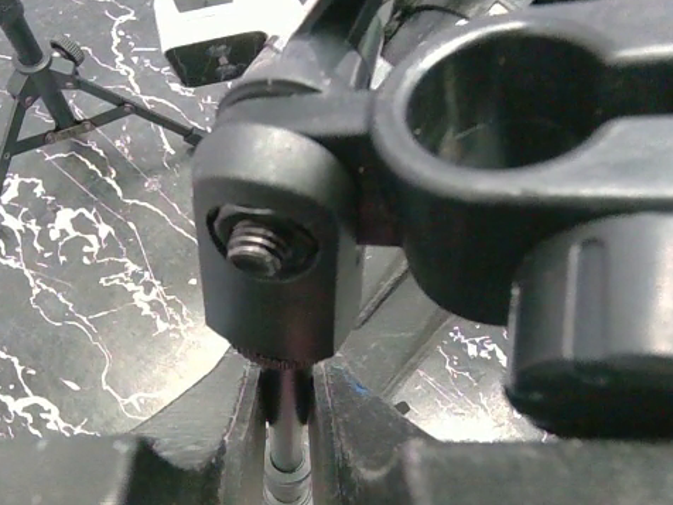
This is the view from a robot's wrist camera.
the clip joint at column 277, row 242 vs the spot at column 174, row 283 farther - the spot at column 174, row 283
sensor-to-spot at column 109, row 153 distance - 40 centimetres
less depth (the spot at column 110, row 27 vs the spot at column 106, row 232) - the spot at column 106, row 232
